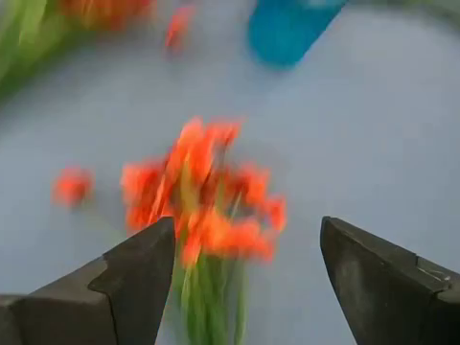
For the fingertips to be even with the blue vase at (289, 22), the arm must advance 171 mm.
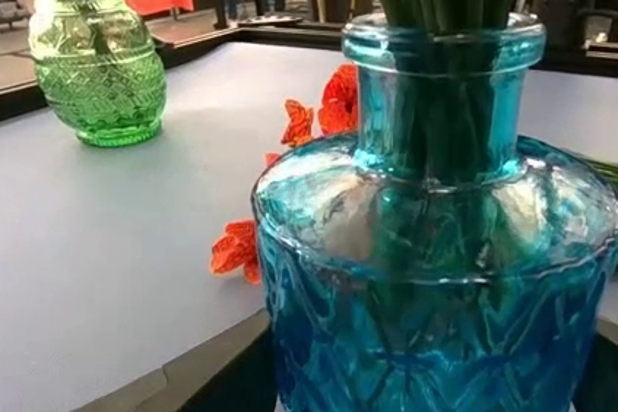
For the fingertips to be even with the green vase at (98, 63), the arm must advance 198 mm.
